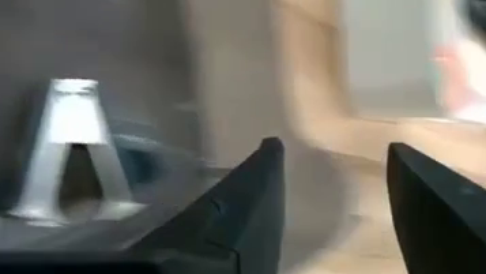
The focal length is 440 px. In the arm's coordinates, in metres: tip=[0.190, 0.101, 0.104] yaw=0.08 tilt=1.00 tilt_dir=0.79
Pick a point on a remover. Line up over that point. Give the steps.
Remover: at (64, 154)
Where the gripper would land: (110, 169)
Offset right in the picture ≈ -0.023 m
Offset up in the picture ≈ 0.005 m
Picture right, in the arm's axes = (cos(yaw), sin(yaw)) = (cos(0.08), sin(0.08)) = (0.997, 0.080)
Picture up, in the arm's axes = (-sin(yaw), cos(yaw)) = (-0.080, 0.997)
Move = offset right × picture right + offset up × picture up = -0.023 × (0.997, 0.080) + 0.005 × (-0.080, 0.997) = (-0.023, 0.003) m
Target = tip + move = (0.190, 0.101) + (-0.023, 0.003) = (0.167, 0.104) m
Distance to move = √((-0.023)² + 0.003²) = 0.023 m
Lined up before moving (within 0.02 m)? 0.023 ≥ 0.02, so no
